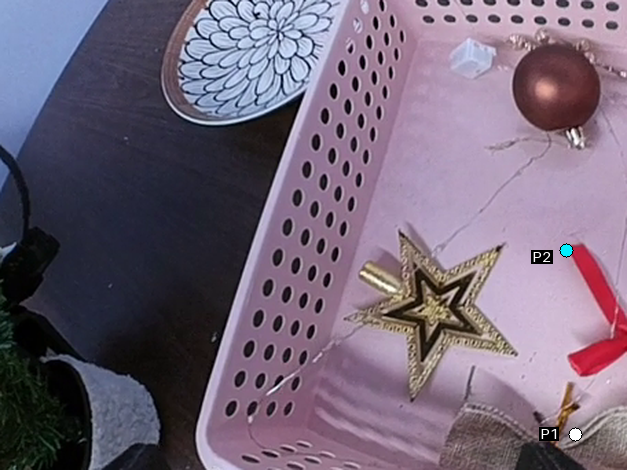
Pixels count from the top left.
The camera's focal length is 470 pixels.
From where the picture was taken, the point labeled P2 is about 216 mm away.
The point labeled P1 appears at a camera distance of 183 mm.
